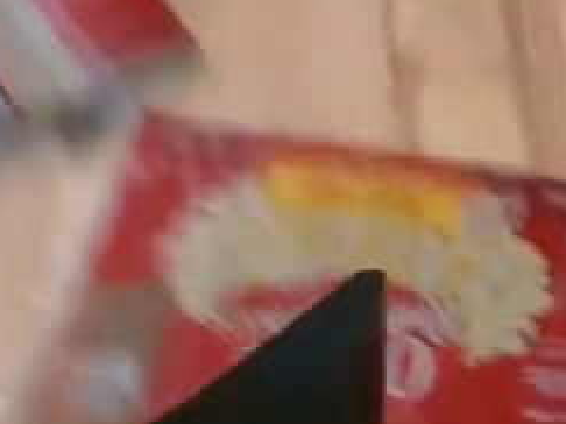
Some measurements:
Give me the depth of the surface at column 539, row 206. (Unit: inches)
Around 10 inches.
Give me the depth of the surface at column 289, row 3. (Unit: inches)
Around 12 inches.
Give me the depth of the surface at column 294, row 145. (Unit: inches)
Around 10 inches.
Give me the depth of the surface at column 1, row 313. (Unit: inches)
Around 10 inches.
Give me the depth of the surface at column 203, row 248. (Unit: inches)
Around 10 inches.
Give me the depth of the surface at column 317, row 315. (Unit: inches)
Around 4 inches.
